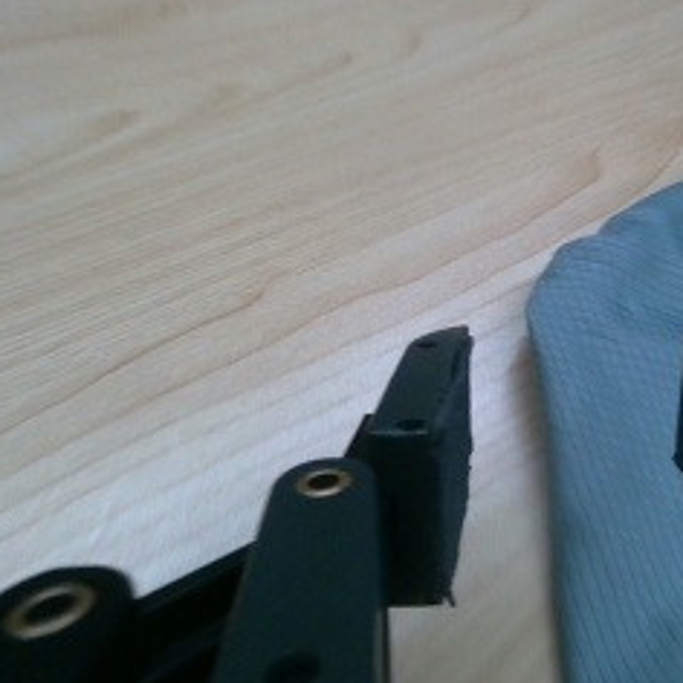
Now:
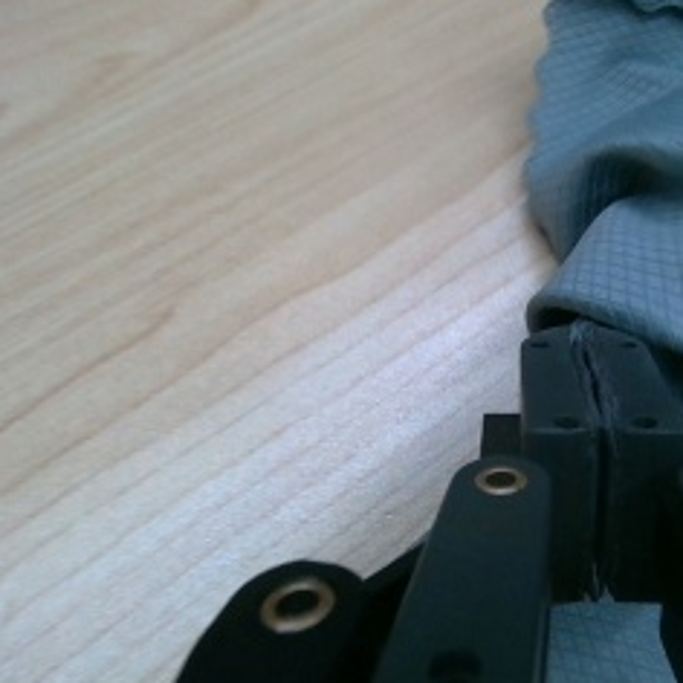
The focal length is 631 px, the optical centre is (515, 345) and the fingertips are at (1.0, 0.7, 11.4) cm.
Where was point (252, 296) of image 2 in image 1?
[329, 290]
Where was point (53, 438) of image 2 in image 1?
[159, 380]
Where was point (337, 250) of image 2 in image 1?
[402, 263]
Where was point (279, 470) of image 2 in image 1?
[342, 430]
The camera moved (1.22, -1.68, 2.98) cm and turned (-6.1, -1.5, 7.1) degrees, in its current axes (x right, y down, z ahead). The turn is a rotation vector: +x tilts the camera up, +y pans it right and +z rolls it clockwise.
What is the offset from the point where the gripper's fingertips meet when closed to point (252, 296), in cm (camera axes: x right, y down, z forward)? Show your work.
Same point in image 1: (329, 290)
Lens distortion: small
Without the rotation = (329, 290) rotated by (6.1, 1.5, -7.1) degrees = (335, 245)
Parallax in x = 335 - 252 = 83 px
Pixels from centre = 335 - 515 = -180 px
Depth = (focal length * move right - pixels from centre * move ahead) / parallax = (631 * 1.22 - (-180) * 2.98) / 83 = (769.82 - (-536.4)) / 83 = 1306.22 / 83 = 15.7 cm
Right of the camera = (x - centre x) * depth / focal length = (252 - 515) * 15.7 / 631 = -6.5 cm
Down from the camera = (y - centre y) * depth / focal length = (296 - 345) * 15.7 / 631 = -1.2 cm
Offset = (right, down, depth) - fingertips = (-6.5, -1.2, 15.7) - (1.0, 0.7, 11.4) = (-7.5, -1.9, 4.3) cm
Between the fingers? no
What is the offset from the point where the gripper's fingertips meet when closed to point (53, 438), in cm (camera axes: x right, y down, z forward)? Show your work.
Same point in image 1: (159, 380)
Lens distortion: small
Without the rotation = (159, 380) rotated by (6.1, 1.5, -7.1) degrees = (185, 355)
Parallax in x = 185 - 53 = 132 px
Pixels from centre = 185 - 515 = -330 px
Depth = (focal length * move right - pixels from centre * move ahead) / parallax = (631 * 1.22 - (-330) * 2.98) / 132 = (769.82 - (-983.4)) / 132 = 1753.22 / 132 = 13.3 cm
Right of the camera ≈ -9.9 cm
Down from the camera ≈ 2.0 cm
Offset = (right, down, depth) - fingertips = (-9.9, 2.0, 13.3) - (1.0, 0.7, 11.4) = (-10.9, 1.3, 1.9) cm
Between the fingers? no
